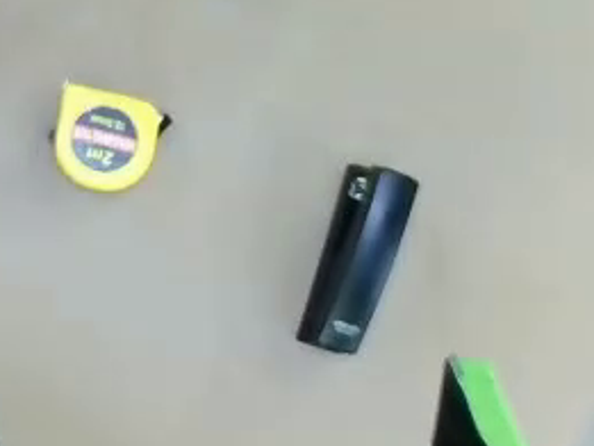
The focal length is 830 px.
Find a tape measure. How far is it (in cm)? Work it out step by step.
Pixel: (105, 137)
Edges: (56, 130), (156, 153)
Span in pixels = sqrt((156 - 56)^2 + (153 - 130)^2) = 103 px
Physical span: about 6.0 cm
Depth = focal length * physical span / span in pixels = 830 * 6.0 / 103 = 48.3 cm
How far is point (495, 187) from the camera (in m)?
0.507
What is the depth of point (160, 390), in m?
0.474
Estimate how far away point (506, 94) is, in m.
0.518
